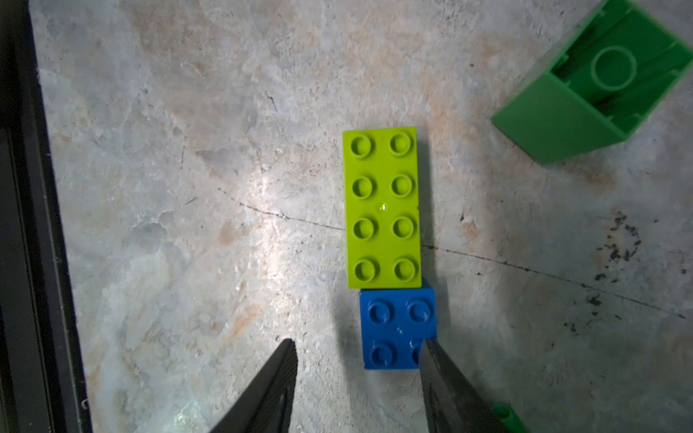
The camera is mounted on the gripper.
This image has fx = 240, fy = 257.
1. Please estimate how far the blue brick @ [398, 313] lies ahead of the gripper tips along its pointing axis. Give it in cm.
1.4 cm from the fingertips.
